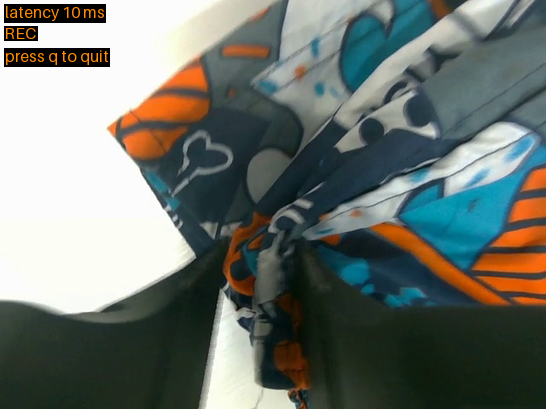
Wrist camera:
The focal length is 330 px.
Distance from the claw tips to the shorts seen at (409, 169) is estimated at 70 mm.
